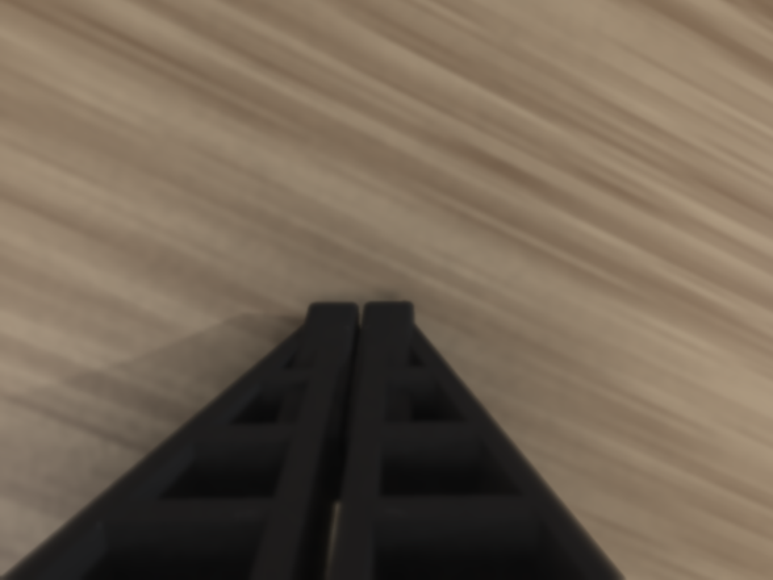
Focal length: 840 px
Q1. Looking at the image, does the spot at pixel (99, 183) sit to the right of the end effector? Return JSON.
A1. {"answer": false}

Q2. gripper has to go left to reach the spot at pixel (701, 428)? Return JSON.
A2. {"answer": false}

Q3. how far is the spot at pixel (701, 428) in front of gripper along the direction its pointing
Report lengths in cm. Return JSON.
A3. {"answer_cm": 0.7}

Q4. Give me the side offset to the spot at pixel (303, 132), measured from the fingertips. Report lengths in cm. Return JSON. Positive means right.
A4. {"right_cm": -1.0}

